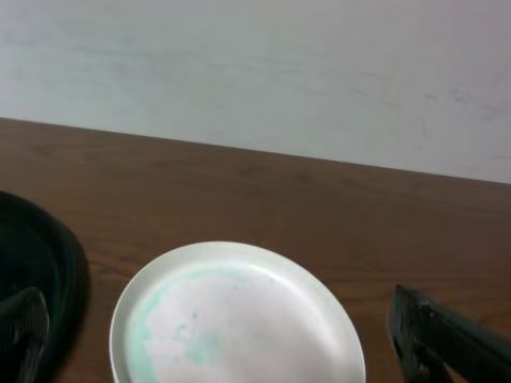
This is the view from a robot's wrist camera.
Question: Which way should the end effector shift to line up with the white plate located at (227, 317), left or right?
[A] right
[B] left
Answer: A

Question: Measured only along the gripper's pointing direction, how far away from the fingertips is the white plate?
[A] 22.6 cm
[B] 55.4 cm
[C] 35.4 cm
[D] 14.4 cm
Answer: D

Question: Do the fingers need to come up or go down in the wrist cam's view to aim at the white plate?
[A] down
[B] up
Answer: A

